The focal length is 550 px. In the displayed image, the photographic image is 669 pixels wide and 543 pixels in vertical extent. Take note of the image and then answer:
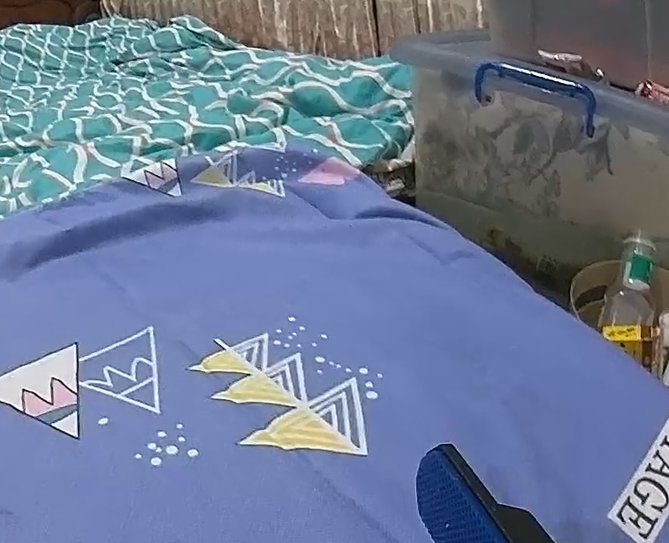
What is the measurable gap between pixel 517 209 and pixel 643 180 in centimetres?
17.7

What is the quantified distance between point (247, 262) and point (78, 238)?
19.2cm

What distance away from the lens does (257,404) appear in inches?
13.52

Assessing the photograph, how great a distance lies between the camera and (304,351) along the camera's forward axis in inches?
15.55

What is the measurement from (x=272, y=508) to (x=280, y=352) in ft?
0.454

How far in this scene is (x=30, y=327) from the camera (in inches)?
16.18

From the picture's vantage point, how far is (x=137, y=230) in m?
0.560

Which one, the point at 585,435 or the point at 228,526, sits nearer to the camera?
the point at 228,526

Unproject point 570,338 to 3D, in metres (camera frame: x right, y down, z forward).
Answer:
(0.193, 0.049, 0.408)

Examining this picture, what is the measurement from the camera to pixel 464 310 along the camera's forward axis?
17.41 inches

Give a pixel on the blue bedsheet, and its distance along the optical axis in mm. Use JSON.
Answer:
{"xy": [129, 510], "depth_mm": 263}

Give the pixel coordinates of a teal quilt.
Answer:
[85, 112]

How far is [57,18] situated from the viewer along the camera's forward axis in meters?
1.989

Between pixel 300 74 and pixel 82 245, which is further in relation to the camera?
pixel 300 74

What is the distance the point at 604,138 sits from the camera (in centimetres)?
53.7

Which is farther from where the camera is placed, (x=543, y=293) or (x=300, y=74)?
(x=300, y=74)

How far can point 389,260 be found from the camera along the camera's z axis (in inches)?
20.11

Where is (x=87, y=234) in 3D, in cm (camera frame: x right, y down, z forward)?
(-26.1, -4.3, 53.8)

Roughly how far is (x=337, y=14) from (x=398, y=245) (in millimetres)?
1195
